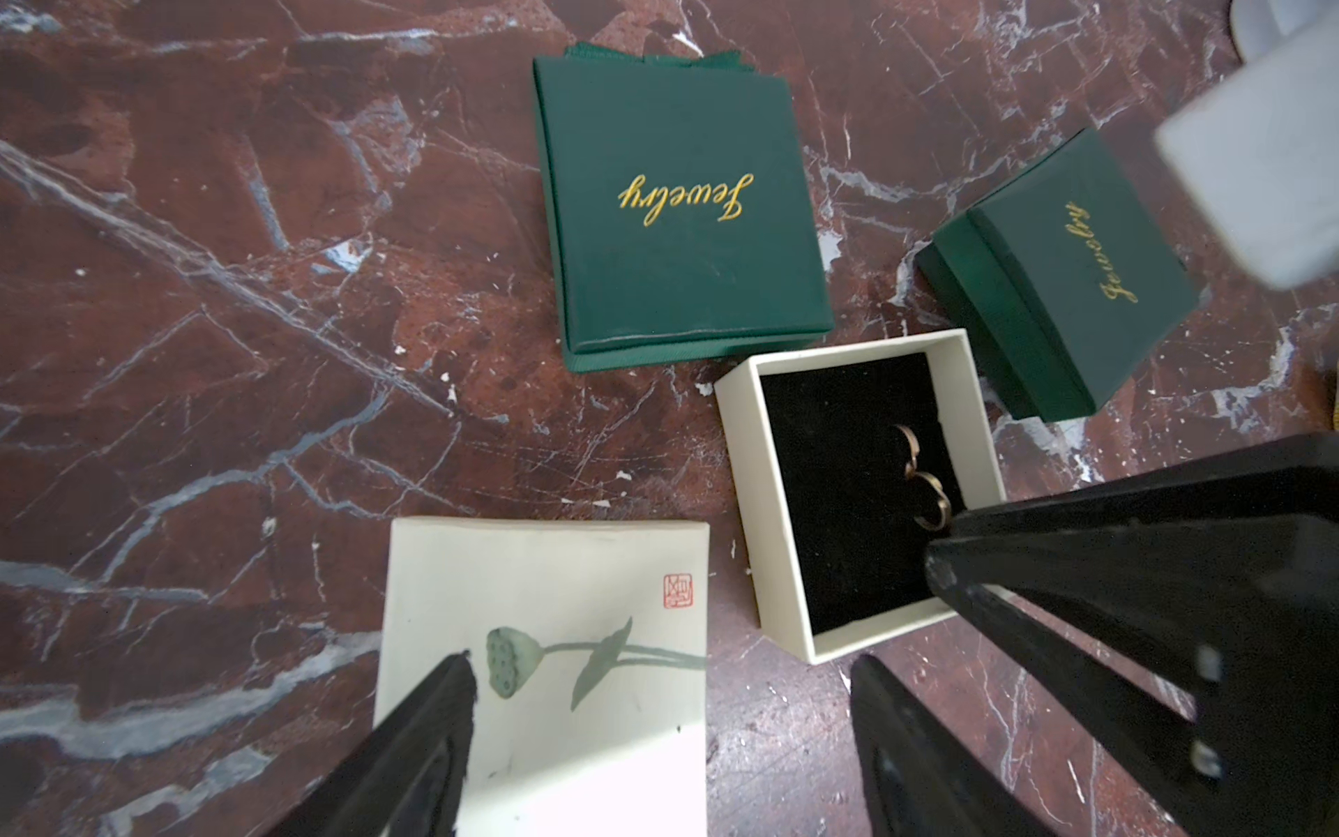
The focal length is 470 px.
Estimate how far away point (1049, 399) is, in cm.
18.3
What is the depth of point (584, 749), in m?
0.124
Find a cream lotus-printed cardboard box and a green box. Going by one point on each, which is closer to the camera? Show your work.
Cream lotus-printed cardboard box: at (574, 605), depth ≈ 12.9 cm
Green box: at (1053, 268), depth ≈ 17.5 cm
Compare the depths: 12.9 < 17.5
Closer to the camera: cream lotus-printed cardboard box
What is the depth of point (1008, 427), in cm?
20.6
